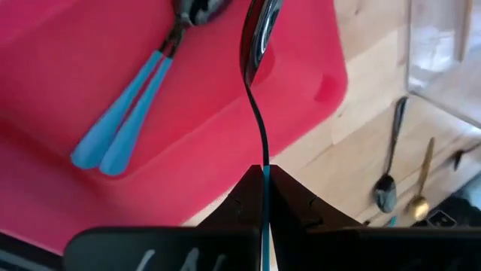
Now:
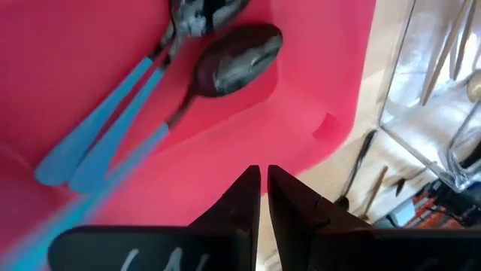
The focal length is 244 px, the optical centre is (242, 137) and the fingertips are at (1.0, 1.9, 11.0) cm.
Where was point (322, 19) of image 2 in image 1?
out of view
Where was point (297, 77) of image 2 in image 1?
[291, 48]
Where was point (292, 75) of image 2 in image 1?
[286, 49]
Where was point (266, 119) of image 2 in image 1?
[271, 94]
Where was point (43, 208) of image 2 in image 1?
[81, 192]
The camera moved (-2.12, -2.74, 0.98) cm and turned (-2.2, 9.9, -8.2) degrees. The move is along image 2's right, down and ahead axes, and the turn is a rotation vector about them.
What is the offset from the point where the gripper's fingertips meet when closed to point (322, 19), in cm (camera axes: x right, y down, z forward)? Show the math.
In image 1: out of view, so can't triangulate
Depth ≈ 12.5 cm
Right of the camera = (x - centre x) · depth / focal length = (322 - 242) · 12.5 / 244 = 4.1 cm
Down from the camera = (y - centre y) · depth / focal length = (19 - 137) · 12.5 / 244 = -6.0 cm
From the fingertips = (right, down, depth) - fingertips = (4.1, -6.0, 12.5) - (1.0, 1.9, 11.0) = (3.1, -7.9, 1.5) cm
If I closed now, would that point be between the fingertips? no
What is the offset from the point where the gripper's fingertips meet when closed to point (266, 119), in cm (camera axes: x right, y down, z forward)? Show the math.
In image 1: (271, 94)
Lens distortion: small
Corrected for the turn = (271, 94) rotated by (2.2, -9.9, 8.2) degrees = (235, 86)
Disparity in y = 86 - 119 = -33 px
Pixels from centre = 86 - 137 = -51 px
Depth = (focal length · move down - pixels from centre · move ahead) / disparity = (244 · (-2.74) - (-51) · 0.98) / (-33) = (-668.56 - (-49.98)) / (-33) = -618.58 / (-33) = 18.7 cm
Right of the camera = (x - centre x) · depth / focal length = (266 - 242) · 18.7 / 244 = 1.8 cm
Down from the camera = (y - centre y) · depth / focal length = (119 - 137) · 18.7 / 244 = -1.4 cm
From the fingertips = (right, down, depth) - fingertips = (1.8, -1.4, 18.7) - (1.0, 1.9, 11.0) = (0.8, -3.3, 7.7) cm
If I closed now, would that point be between the fingertips? no
